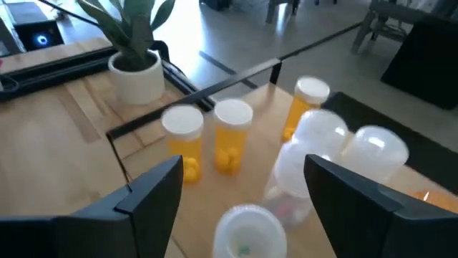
gripper-frame offset to the white-capped orange bottle at 182,117?
The move that takes the tool tip to the white-capped orange bottle at 182,117, in its own frame, is 40 millimetres to the left, 10 millimetres up and 47 millimetres forward.
Relative to my fingertips, how far to the side is the white bottle at 320,133?
The off-center distance of the white bottle at 320,133 from the gripper centerline is 50 millimetres to the right.
which direction should the robot hand go, and how much, to face the white cap at 312,88 straight on
The sideways and vertical offset from the gripper's axis to the white cap at 312,88 is 56 millimetres to the right and 21 millimetres up.
